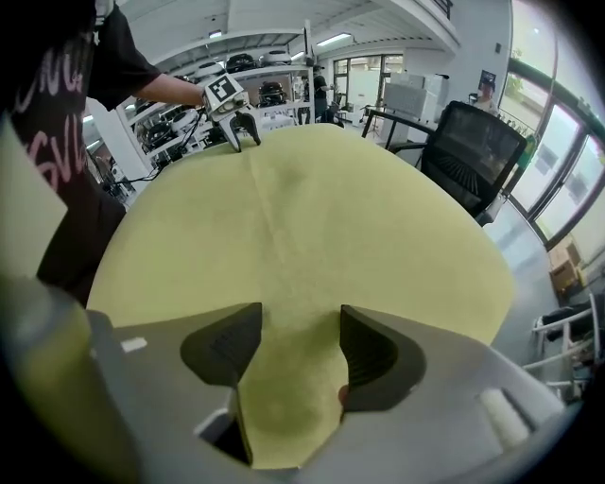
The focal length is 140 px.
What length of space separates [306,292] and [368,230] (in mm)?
99

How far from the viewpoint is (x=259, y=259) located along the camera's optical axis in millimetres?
147

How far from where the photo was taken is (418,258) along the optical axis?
12.9cm

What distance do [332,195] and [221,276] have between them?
175mm

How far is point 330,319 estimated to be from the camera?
111 mm

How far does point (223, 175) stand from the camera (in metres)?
0.273

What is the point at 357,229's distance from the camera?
0.524 feet

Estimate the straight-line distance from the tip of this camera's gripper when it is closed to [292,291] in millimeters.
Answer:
18

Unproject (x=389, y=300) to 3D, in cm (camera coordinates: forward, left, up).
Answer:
(10.9, -7.8, -5.7)

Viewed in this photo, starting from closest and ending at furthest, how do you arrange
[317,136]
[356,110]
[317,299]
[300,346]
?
[300,346]
[317,299]
[317,136]
[356,110]

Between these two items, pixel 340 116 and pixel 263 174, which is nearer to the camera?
pixel 263 174

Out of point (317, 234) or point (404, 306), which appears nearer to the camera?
point (404, 306)

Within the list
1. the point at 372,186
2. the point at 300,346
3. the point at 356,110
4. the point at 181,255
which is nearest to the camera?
the point at 300,346

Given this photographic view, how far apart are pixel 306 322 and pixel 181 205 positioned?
29.3 centimetres

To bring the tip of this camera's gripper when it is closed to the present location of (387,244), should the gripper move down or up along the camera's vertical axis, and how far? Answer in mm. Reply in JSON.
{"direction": "up", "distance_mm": 44}

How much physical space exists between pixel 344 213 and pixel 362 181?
0.087 meters

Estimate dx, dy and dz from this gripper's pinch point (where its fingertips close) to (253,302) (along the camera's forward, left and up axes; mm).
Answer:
(14, 37, -7)

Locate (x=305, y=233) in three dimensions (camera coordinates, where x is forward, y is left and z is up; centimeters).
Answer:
(16.3, -0.5, 0.3)

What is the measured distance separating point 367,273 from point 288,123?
2.556m

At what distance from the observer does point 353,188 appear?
0.207 metres

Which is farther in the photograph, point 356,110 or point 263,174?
point 356,110

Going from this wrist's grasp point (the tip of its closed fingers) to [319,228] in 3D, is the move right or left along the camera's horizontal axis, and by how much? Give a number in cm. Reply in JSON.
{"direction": "right", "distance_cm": 2.8}

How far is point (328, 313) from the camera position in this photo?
110 mm

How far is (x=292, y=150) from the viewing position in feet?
1.031

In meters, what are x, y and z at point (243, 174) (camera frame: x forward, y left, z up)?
(0.264, 0.117, 0.123)

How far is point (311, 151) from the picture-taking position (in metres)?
0.303

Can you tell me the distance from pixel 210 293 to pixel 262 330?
0.210 ft
